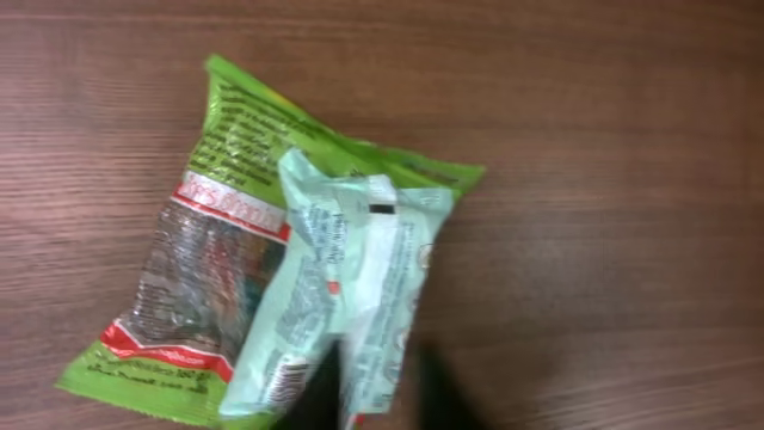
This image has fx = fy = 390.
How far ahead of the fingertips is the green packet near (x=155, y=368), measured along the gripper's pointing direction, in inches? 2.6 in.
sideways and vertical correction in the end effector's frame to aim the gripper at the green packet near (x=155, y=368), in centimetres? 11.2 cm to the left and 8.0 cm down.
